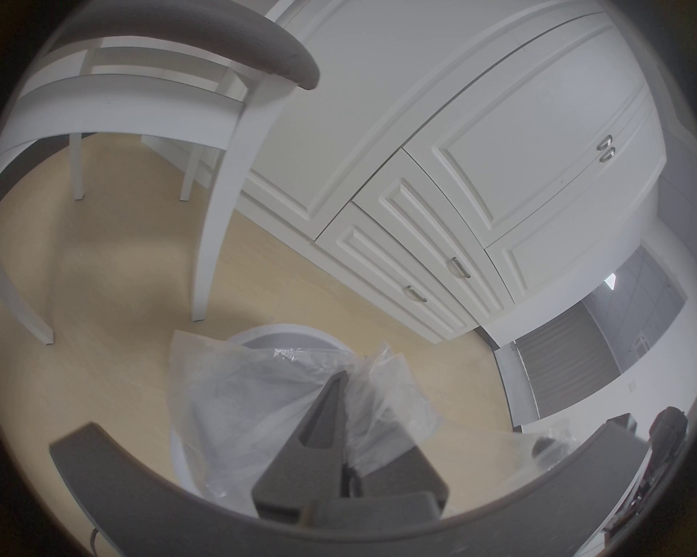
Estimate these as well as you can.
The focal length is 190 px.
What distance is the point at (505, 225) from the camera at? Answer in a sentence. Along the camera's viewing axis, the point at (505, 225) is 17.6 inches out.
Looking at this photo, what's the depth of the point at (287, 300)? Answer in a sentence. In camera coordinates, the point at (287, 300) has a depth of 19.6 inches.
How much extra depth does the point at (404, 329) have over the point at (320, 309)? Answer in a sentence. The difference in camera distance, the point at (404, 329) minus the point at (320, 309), is 9.4 inches.
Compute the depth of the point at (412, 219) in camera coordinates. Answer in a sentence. The distance between the lens and the point at (412, 219) is 19.1 inches.
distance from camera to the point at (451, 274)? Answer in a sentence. The z-distance from the camera to the point at (451, 274) is 23.0 inches.
